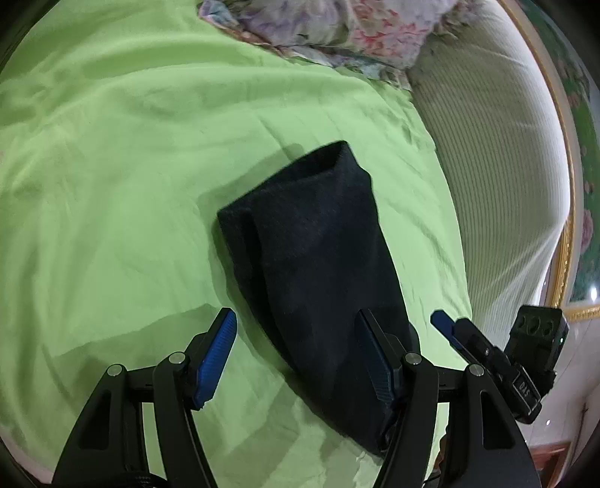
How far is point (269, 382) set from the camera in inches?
5.86

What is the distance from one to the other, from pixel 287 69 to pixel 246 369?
26.7 cm

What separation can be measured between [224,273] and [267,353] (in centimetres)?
6.4

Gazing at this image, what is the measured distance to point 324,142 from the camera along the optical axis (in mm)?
210

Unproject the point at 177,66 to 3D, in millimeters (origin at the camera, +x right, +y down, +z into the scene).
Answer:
(-89, -138, 117)

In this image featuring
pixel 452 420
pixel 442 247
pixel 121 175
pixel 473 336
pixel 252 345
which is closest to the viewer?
pixel 452 420

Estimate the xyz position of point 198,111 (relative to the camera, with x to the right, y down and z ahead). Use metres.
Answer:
(-0.074, -0.106, 0.144)

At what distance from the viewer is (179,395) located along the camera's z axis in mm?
54

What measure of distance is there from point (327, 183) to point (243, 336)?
11.4cm

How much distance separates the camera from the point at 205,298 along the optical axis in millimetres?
131

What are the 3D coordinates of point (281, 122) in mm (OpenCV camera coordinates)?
(-13, -111, 180)

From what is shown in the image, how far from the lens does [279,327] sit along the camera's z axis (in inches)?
5.45

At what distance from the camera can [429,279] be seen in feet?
1.26

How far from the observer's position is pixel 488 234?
46.9cm

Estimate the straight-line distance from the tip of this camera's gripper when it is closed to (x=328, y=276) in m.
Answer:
0.04

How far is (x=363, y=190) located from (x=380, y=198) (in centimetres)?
10.8

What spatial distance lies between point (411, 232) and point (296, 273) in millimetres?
271

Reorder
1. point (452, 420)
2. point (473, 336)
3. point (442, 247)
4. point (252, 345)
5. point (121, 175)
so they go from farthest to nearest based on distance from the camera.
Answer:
point (442, 247), point (473, 336), point (252, 345), point (121, 175), point (452, 420)

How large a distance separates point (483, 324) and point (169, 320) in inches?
36.25

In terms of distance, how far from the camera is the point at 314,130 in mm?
203

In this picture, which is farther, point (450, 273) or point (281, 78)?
point (450, 273)

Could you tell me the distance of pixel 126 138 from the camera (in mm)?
110

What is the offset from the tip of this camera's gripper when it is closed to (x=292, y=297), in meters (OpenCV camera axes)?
(-0.002, -0.007, 0.007)

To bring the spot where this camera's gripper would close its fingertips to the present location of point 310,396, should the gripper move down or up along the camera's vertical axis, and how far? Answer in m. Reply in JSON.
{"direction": "down", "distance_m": 0.090}

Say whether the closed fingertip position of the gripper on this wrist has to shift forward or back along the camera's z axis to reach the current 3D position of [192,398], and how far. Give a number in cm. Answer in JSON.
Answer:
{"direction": "back", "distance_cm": 7.3}

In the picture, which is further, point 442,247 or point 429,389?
point 442,247
